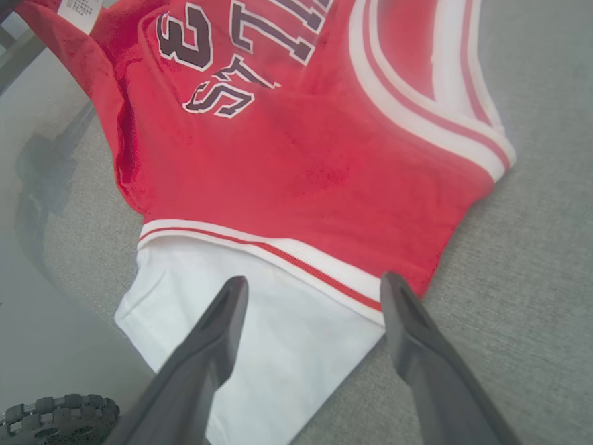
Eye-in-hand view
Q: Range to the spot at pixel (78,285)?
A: Somewhere near 22.8 cm.
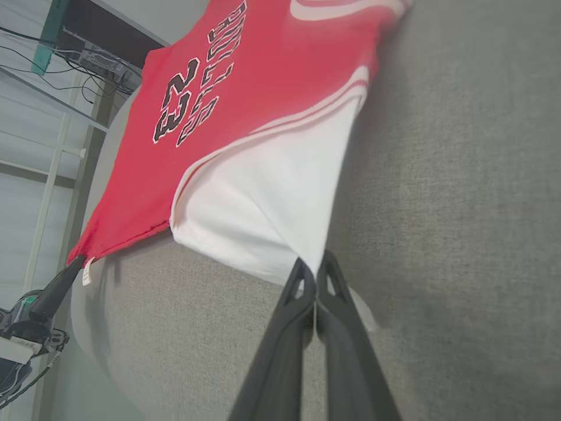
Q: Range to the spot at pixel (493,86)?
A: Somewhere near 10.5 cm.
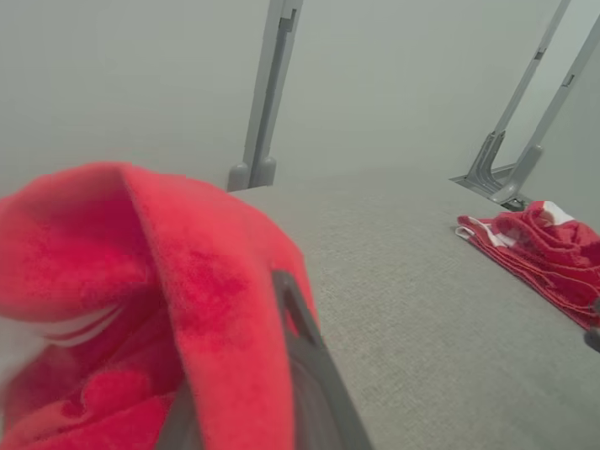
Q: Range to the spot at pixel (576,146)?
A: Somewhere near 112.7 cm.
